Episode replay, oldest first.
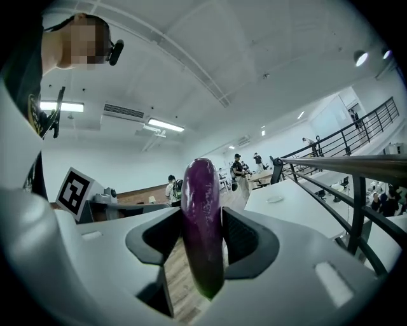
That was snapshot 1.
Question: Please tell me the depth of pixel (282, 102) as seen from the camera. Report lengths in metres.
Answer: 2.26

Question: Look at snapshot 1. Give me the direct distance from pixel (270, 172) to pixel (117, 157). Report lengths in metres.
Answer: 4.48

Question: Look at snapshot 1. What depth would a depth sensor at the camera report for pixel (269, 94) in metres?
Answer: 2.39

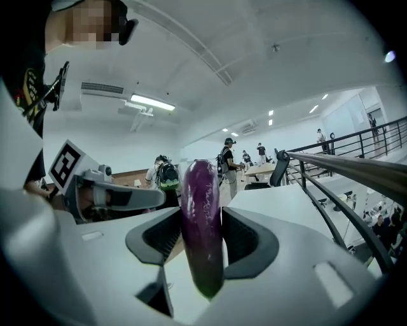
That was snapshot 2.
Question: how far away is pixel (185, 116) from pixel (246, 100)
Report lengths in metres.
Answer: 2.29

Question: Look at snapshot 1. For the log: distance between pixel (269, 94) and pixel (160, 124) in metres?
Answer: 3.50

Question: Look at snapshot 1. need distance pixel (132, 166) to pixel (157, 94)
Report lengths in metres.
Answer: 2.32

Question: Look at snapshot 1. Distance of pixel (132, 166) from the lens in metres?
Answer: 2.74

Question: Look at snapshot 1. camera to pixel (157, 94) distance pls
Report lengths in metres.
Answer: 1.93

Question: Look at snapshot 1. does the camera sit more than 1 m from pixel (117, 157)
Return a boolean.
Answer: true

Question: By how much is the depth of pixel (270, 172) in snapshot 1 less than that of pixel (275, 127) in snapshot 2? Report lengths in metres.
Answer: 3.17

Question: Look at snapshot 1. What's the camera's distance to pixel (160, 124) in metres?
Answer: 2.32

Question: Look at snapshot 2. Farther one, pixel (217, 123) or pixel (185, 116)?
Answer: pixel (185, 116)

